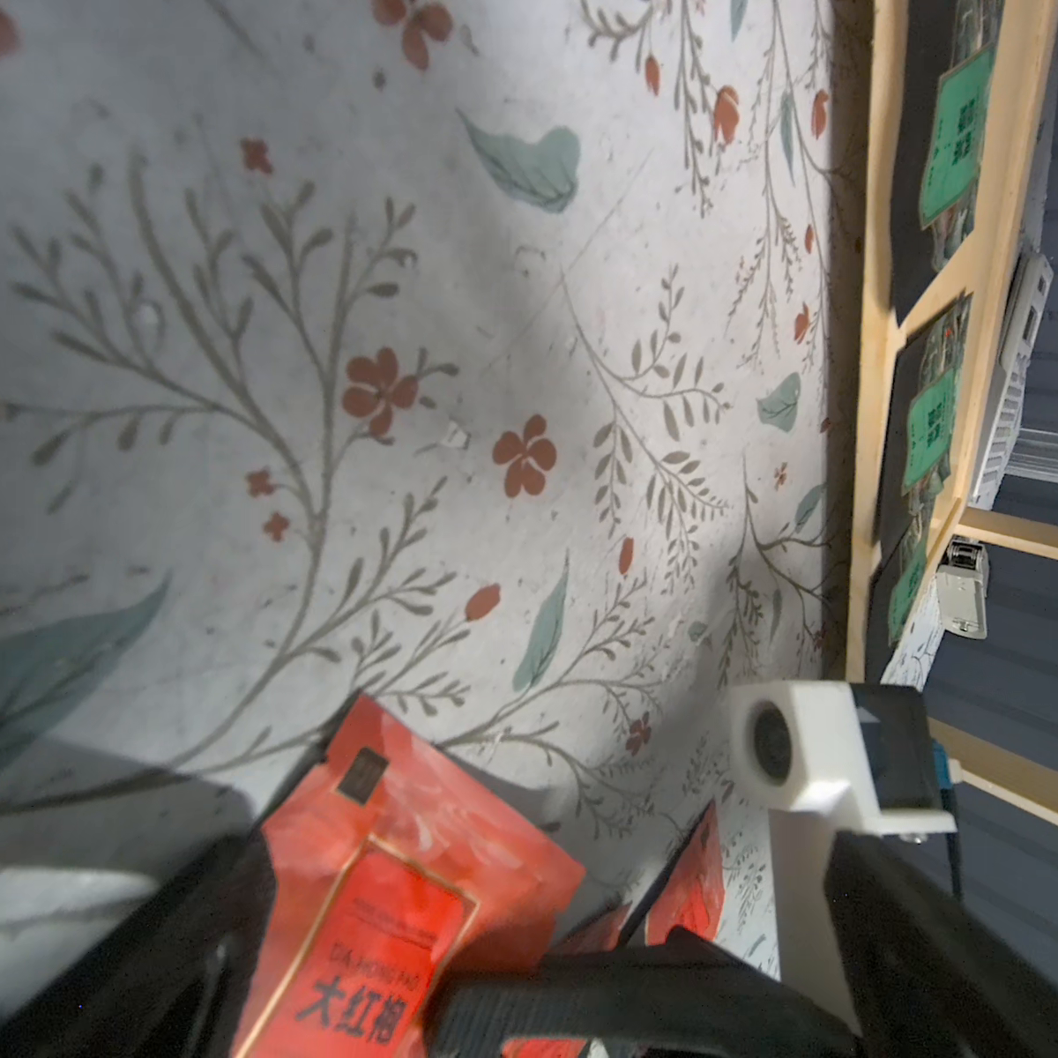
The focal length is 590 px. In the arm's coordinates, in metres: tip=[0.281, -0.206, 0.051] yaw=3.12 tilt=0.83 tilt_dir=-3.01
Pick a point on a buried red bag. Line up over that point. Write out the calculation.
Buried red bag: at (421, 879)
Where the gripper would land: (410, 755)
Offset right in the picture ≈ -0.001 m
Offset up in the picture ≈ -0.028 m
Picture right, in the arm's axes = (cos(yaw), sin(yaw)) = (cos(3.12), sin(3.12)) = (-1.000, 0.022)
Picture up, in the arm's axes = (-sin(yaw), cos(yaw)) = (-0.022, -1.000)
Move = offset right × picture right + offset up × picture up = -0.001 × (-1.000, 0.022) + (-0.028) × (-0.022, -1.000) = (0.002, 0.028) m
Goal = tip + move = (0.281, -0.206) + (0.002, 0.028) = (0.283, -0.178) m
Length of the move = √(0.002² + 0.028²) = 0.028 m
Lined up before the move (within 0.02 m)? 0.028 ≥ 0.02, so no
